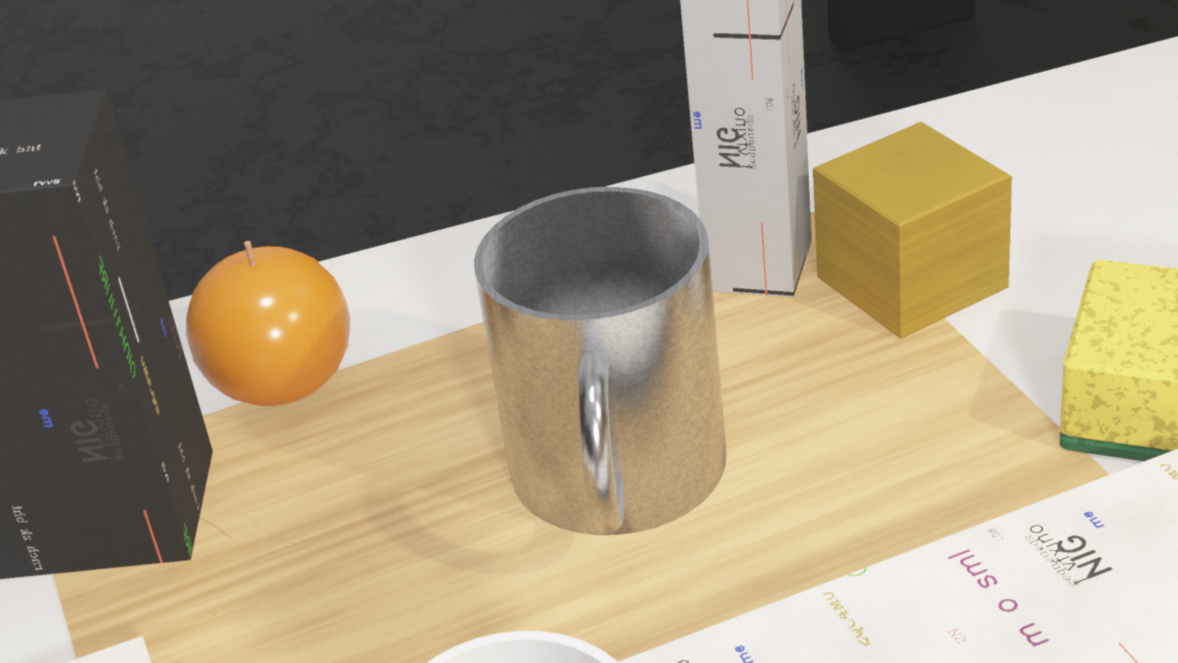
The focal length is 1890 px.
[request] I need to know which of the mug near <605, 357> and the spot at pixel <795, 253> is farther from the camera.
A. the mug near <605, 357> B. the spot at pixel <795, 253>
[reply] B.
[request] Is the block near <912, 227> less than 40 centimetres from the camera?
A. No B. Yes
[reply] A.
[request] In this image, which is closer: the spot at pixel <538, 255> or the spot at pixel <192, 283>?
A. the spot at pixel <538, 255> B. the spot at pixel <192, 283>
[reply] A.
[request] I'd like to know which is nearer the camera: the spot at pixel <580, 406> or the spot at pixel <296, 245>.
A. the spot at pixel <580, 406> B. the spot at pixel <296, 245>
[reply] A.
